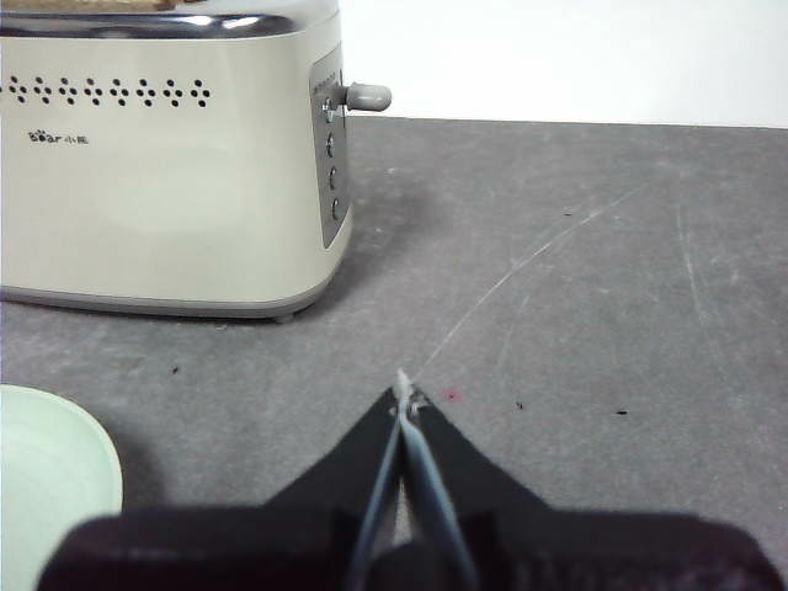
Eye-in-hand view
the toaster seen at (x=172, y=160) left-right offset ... Left 4.7 inches.
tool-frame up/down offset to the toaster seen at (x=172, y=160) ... Up 1.3 inches.
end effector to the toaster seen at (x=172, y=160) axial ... 7.0 inches.
